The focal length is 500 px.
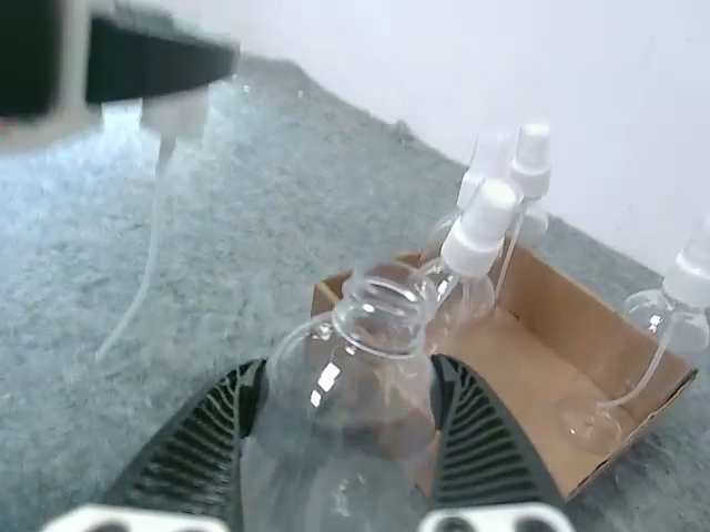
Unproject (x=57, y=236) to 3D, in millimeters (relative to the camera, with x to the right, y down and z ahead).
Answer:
(-215, -21, 351)

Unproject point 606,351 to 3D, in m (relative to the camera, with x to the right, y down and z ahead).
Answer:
(0.146, 0.051, 0.304)

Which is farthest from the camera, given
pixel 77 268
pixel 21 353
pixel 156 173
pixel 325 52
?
pixel 325 52

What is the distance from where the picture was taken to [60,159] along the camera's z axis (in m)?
0.427

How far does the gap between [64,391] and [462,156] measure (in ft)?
1.429

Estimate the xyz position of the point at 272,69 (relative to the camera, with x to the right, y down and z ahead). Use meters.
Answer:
(-0.130, -0.275, 0.698)

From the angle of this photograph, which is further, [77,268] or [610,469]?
[77,268]

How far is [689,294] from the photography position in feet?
0.748

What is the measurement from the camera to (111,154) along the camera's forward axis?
44.8 centimetres

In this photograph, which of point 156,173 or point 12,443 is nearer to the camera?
point 12,443

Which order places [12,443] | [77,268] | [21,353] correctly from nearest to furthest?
1. [12,443]
2. [21,353]
3. [77,268]

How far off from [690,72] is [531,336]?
243 millimetres

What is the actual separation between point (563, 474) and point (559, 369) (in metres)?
0.076

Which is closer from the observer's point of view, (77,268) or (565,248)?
(77,268)

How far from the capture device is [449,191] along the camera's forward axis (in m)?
0.517

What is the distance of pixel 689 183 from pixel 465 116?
0.221 m

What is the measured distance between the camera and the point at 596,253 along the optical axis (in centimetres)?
46.5

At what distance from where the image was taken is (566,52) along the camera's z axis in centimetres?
44.5

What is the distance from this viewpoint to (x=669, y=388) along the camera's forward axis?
283 millimetres

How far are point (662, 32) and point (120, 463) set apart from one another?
0.470 metres

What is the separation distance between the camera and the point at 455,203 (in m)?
0.498

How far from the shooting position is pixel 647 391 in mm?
293

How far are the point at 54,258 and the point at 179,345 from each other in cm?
11.5
